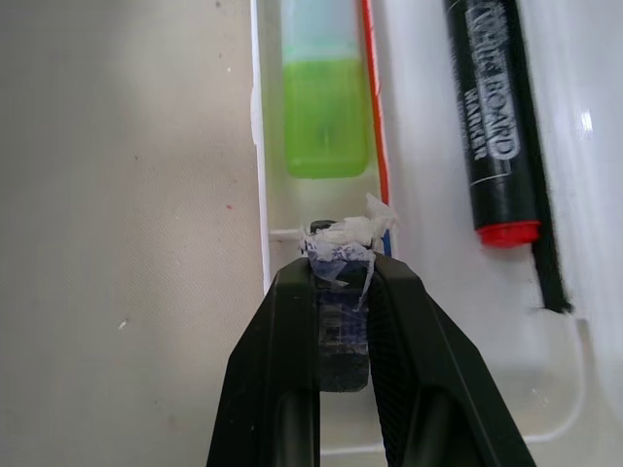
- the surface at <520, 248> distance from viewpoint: 119 mm
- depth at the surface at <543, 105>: 120 mm
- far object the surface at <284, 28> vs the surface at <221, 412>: the surface at <284, 28>
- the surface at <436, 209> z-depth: 124 mm
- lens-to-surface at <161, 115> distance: 135 mm
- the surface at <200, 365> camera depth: 121 mm
